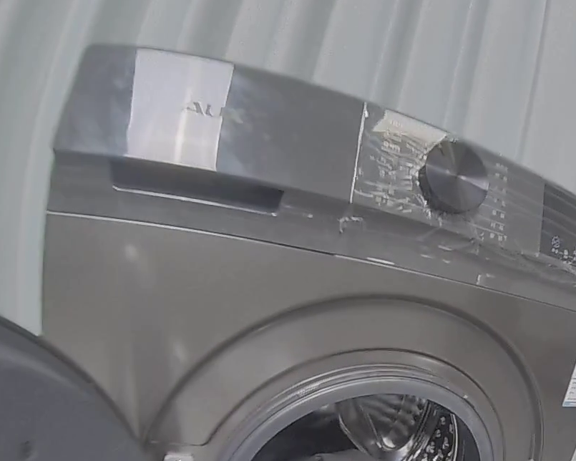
I want the one farther from the camera, point (107, 250) or point (458, 66). Format: JSON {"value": "point (458, 66)"}
Going by depth from the camera, is point (240, 247) the nearer one relative to point (387, 25)? Format: JSON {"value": true}
How much distance separates the camera from point (315, 426)? [cm] Format: JSON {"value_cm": 56.6}
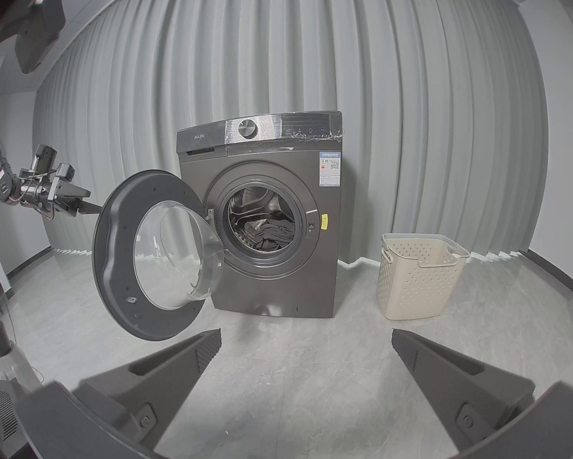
I want the one farther from the camera, point (421, 274) or point (462, 303). Format: JSON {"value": "point (462, 303)"}
How much distance separates the camera from the machine @ (267, 146)? [cm] Format: JSON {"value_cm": 55.7}
